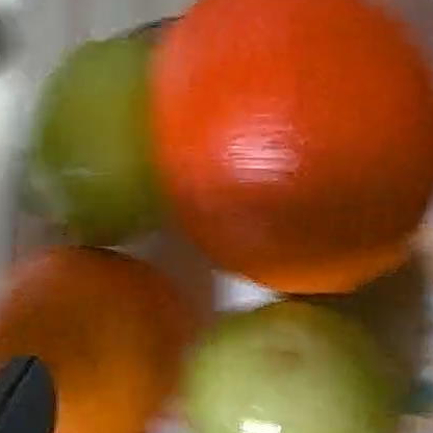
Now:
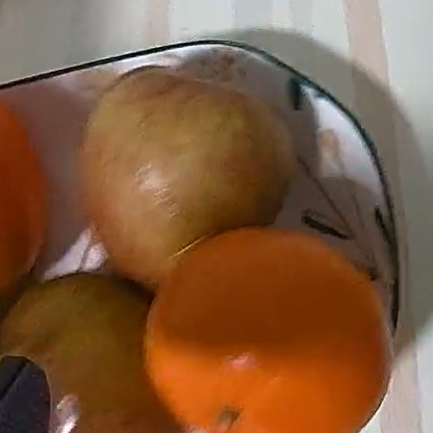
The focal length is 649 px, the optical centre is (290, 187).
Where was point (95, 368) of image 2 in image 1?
out of view
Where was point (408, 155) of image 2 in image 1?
out of view
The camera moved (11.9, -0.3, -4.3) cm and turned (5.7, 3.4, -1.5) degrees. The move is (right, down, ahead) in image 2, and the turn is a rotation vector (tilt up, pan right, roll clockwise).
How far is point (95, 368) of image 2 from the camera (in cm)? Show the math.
Match in image 1: out of view, so can't triangulate
Depth ~ 16.4 cm
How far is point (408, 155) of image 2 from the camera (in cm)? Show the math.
Match in image 1: out of view, so can't triangulate
Depth ~ 22.0 cm
